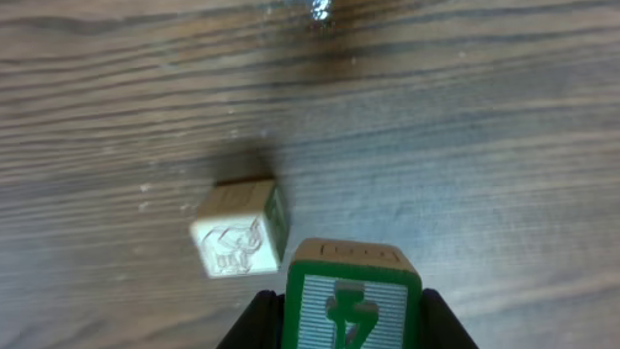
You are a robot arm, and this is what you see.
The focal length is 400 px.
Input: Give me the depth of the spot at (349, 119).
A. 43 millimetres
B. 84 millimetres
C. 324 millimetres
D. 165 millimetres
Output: D.
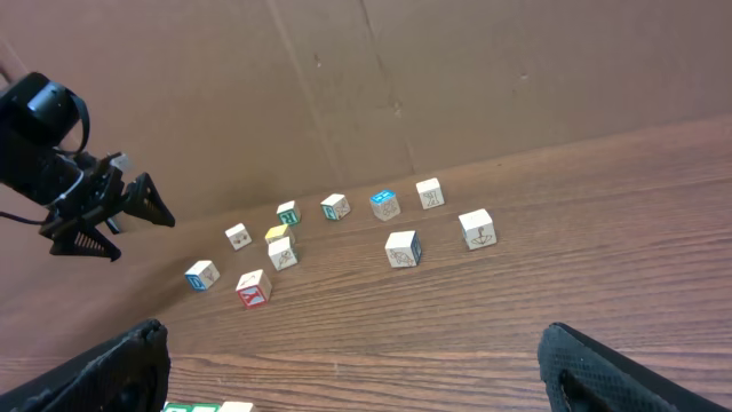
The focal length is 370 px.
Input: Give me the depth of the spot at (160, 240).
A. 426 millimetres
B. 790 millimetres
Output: B.
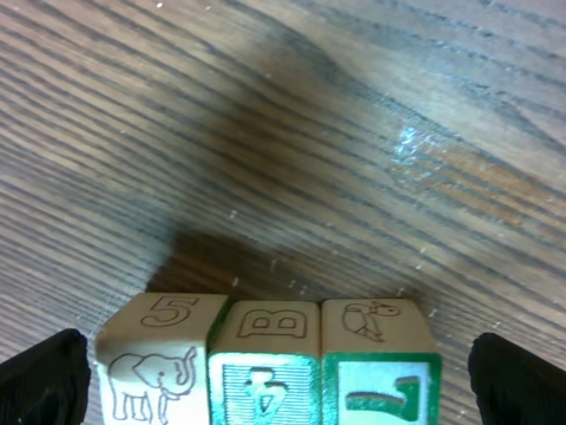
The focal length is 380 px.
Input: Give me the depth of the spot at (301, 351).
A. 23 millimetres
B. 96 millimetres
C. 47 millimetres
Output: B.
